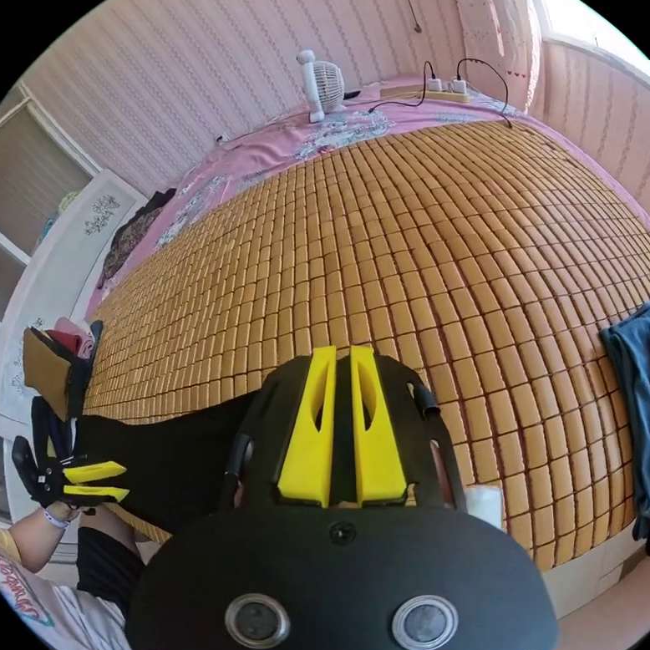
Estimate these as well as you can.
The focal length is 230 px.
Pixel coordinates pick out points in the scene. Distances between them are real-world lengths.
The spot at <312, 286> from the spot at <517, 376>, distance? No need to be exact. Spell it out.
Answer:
twenty-seven centimetres
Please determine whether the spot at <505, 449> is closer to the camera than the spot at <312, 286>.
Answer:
yes
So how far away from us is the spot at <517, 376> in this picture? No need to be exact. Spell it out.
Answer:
seventeen centimetres
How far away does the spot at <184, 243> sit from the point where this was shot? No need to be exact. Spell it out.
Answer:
sixty-two centimetres
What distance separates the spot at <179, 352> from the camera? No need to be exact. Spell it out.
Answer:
thirty-nine centimetres
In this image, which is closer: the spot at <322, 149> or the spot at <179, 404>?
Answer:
the spot at <179, 404>
